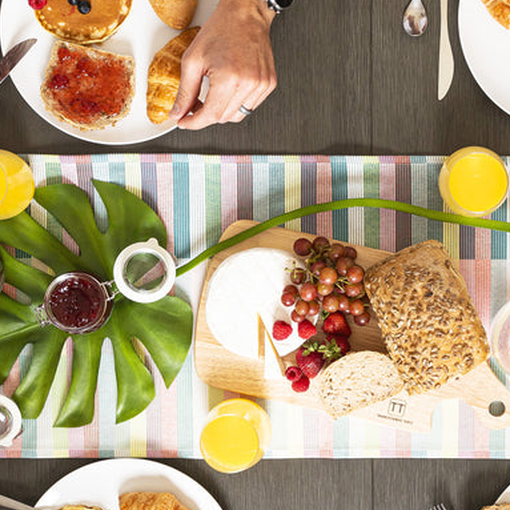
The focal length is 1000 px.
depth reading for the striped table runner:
1156 millimeters
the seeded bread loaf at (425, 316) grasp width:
103 millimeters
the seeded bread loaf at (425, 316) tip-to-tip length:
150 millimeters
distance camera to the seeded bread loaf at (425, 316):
1080 millimeters
